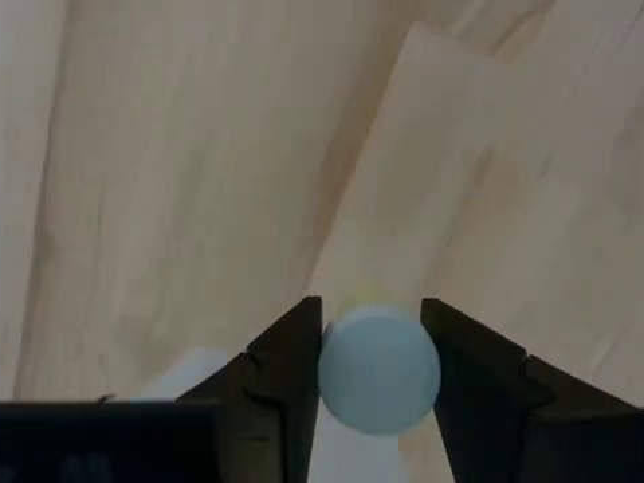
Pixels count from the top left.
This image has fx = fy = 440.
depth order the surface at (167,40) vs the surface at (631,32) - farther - the surface at (167,40)
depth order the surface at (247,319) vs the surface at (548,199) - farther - the surface at (247,319)
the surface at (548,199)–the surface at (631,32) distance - 68 mm
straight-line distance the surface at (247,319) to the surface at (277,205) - 62 mm
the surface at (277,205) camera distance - 199 mm
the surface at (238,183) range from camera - 199 mm
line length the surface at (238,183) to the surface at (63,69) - 91 mm
